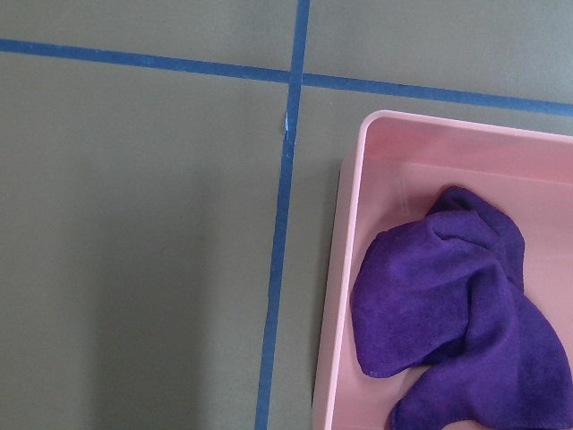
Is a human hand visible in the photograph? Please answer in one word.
No
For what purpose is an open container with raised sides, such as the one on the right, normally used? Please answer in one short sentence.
It is normally used for holding or storing items.
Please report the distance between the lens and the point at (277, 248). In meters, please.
approx. 0.339 meters
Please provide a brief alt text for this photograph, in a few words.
Purple cloth in a pink tray
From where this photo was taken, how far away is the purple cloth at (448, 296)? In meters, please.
approx. 0.318 meters
